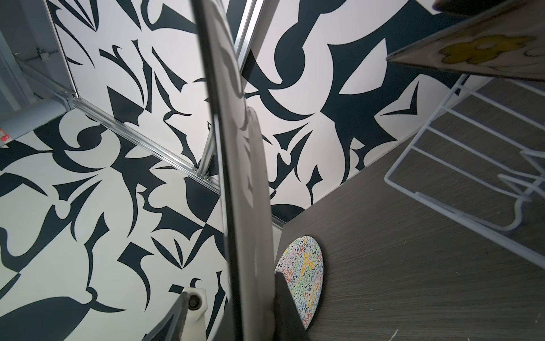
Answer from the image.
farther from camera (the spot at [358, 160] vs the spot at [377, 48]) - the spot at [358, 160]
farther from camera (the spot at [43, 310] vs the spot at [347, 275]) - the spot at [43, 310]
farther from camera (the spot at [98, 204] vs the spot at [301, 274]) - the spot at [98, 204]
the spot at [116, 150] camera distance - 71.1 cm
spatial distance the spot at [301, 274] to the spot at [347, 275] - 15.6 cm
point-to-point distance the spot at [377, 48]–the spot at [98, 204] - 83.2 cm
